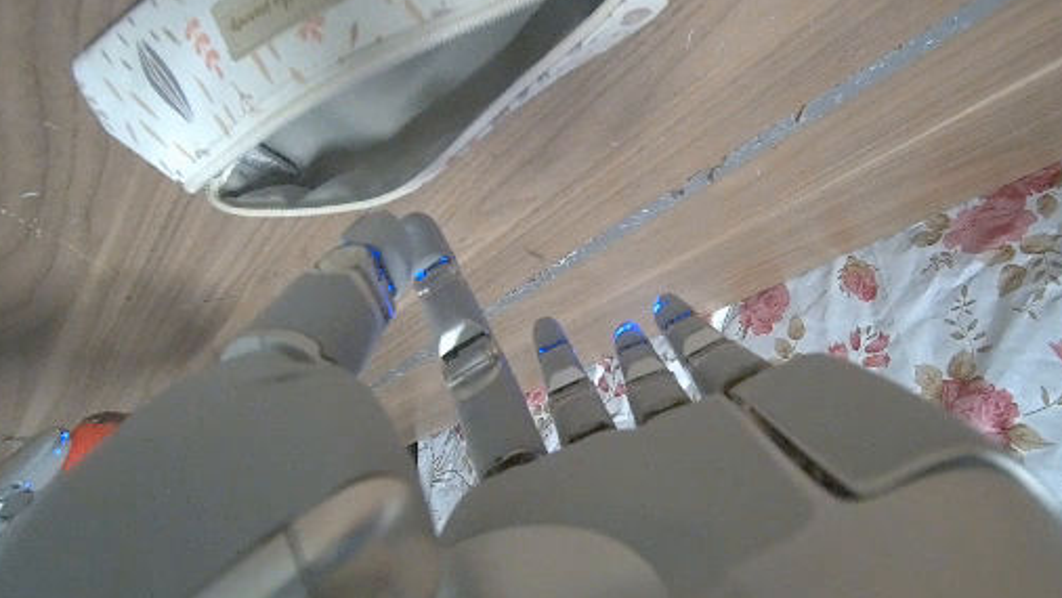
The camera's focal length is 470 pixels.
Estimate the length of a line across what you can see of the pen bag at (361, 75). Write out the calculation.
Physical size: about 16.5 cm
Edge pixels: (74, 75), (559, 75)
Size in the image = 559 - 74 = 485 px
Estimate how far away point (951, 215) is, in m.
0.43
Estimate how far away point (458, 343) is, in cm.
13.1
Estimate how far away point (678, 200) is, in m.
0.33
